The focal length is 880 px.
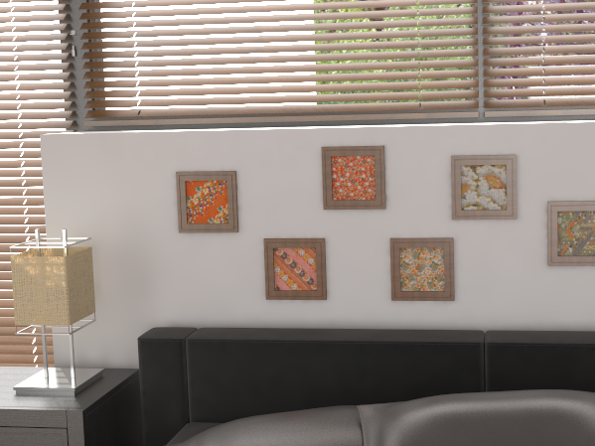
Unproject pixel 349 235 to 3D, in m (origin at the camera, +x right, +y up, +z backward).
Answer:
(0.17, -0.04, -2.81)

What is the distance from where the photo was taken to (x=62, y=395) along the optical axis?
2752 mm

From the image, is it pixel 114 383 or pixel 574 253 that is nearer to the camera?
pixel 574 253

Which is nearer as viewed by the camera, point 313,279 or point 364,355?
point 364,355

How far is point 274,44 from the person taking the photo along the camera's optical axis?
3.12m

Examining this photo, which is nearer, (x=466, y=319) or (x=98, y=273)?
(x=466, y=319)

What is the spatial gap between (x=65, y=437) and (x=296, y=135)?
112 cm

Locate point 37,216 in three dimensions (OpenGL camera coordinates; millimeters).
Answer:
(-973, 29, -3423)

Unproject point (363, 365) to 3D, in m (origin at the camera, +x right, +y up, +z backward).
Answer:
(0.20, -0.43, -2.66)

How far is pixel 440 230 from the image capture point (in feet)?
8.99

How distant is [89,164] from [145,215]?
250 mm

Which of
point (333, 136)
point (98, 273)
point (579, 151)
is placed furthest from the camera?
point (98, 273)

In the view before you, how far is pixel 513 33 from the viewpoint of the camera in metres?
2.86

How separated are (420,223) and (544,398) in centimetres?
79

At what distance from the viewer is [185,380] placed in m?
2.81

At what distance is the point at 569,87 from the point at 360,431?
54.1 inches

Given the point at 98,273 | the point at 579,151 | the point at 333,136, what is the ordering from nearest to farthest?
the point at 579,151
the point at 333,136
the point at 98,273

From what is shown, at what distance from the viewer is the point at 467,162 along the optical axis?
2683 millimetres

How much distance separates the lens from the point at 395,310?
2.81 meters

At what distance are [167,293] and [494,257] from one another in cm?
108

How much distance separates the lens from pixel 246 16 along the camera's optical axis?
309 cm

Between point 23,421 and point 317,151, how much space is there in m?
1.17

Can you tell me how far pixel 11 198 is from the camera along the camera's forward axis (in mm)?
3387
